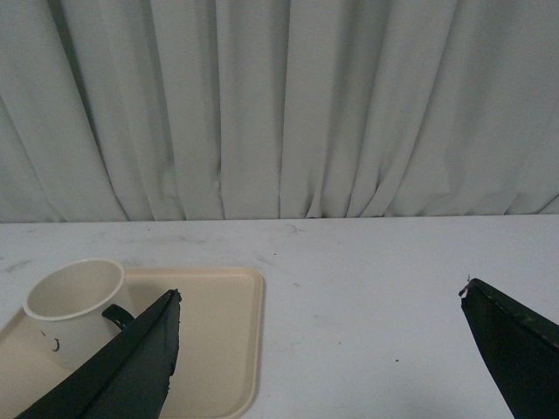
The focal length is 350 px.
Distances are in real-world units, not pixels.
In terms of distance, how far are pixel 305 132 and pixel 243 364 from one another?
1.067ft

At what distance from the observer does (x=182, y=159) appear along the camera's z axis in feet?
1.78

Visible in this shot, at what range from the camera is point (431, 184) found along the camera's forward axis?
0.58 m

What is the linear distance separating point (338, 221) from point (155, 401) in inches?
22.08

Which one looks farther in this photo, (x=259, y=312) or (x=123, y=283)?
(x=259, y=312)

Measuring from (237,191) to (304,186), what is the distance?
114mm

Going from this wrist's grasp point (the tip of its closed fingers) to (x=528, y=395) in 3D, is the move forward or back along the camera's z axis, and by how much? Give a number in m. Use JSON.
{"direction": "back", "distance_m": 0.025}

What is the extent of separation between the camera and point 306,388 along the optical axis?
1.149ft

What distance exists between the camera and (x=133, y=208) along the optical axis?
618 mm

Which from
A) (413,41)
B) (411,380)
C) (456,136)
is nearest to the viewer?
(411,380)

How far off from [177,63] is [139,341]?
450mm

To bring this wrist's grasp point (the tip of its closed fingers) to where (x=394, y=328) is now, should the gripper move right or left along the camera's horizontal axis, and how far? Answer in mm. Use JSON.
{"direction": "right", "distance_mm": 129}

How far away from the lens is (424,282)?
48.6 centimetres

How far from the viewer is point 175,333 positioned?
9.8 cm

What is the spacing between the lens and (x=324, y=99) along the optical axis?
0.48 m

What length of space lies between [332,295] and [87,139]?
43.3 cm

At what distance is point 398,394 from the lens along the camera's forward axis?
0.34 m

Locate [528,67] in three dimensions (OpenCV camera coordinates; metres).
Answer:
(0.338, -0.198, 0.467)

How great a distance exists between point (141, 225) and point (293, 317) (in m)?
0.35

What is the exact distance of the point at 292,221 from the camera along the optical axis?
2.070 ft

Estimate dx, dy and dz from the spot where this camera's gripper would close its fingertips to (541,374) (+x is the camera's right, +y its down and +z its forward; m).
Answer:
(0.046, 0.011, -0.029)

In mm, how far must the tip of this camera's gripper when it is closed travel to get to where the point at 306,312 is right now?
357

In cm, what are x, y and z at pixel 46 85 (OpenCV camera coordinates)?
(-32.3, -17.7, 47.7)

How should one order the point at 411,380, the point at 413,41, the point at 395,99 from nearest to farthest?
the point at 411,380
the point at 413,41
the point at 395,99

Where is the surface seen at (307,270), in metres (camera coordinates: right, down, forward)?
(0.040, 0.083, 0.514)

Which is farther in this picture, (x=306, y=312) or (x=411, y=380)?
(x=306, y=312)

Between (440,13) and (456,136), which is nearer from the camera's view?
(440,13)
